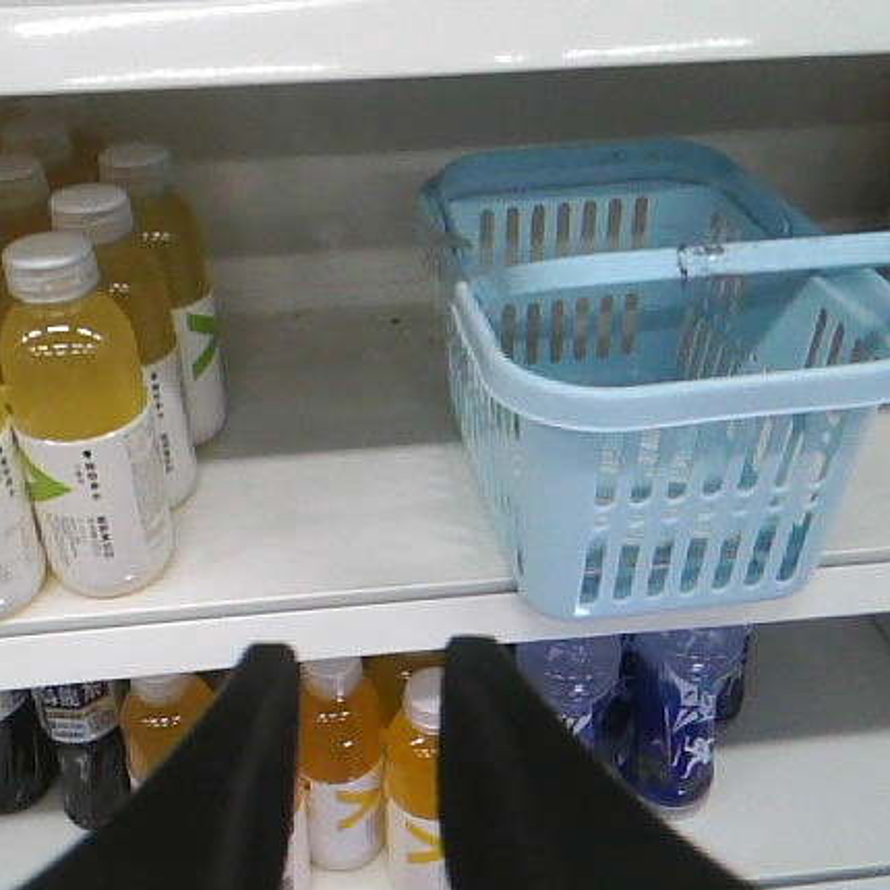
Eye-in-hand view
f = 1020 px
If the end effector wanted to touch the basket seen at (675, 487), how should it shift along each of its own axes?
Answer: Right by 14.4cm, down by 11.4cm, forward by 32.6cm
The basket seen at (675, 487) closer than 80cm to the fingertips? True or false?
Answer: True
